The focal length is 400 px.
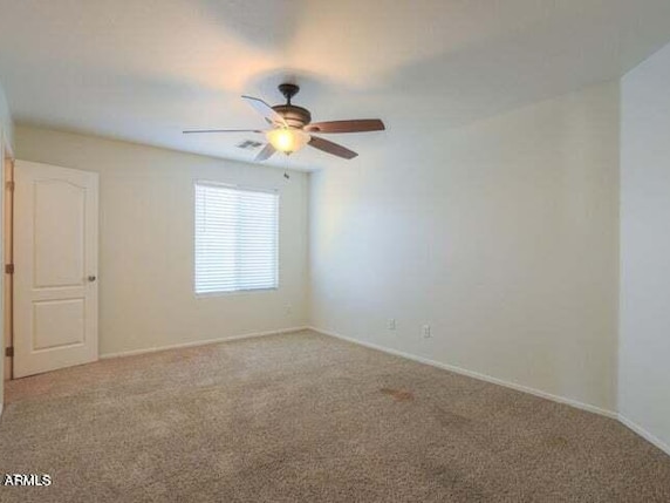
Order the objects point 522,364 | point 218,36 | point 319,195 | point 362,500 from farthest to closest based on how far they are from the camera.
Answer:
point 319,195 > point 522,364 > point 218,36 > point 362,500

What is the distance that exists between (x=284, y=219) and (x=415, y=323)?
2.58 meters

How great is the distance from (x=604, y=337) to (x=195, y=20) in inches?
137

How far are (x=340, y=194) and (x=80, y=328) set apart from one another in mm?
3488

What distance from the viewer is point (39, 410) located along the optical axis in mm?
3034

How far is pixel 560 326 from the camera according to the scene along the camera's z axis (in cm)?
324

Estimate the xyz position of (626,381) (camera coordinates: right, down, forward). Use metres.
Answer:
(2.06, 0.92, 2.80)

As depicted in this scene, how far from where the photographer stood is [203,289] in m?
5.24

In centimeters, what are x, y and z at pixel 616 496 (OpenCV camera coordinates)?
(143, 124, 201)

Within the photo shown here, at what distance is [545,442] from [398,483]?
1.11 metres

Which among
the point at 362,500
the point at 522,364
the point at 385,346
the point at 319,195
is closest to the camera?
the point at 362,500

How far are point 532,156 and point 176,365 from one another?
4033 millimetres

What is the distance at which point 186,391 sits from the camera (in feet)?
11.4

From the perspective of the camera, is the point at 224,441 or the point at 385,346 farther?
the point at 385,346

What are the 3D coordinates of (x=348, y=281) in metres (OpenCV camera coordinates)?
(0.18, 0.42, 5.48)

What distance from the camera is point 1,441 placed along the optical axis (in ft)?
8.38

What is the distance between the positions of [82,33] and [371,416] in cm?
312

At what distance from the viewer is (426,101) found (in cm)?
336

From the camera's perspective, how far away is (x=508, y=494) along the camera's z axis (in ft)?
6.64

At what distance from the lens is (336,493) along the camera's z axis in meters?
2.04

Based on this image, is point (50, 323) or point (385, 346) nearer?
point (50, 323)

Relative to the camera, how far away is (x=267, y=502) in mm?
1967

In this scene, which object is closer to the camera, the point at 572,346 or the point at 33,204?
the point at 572,346
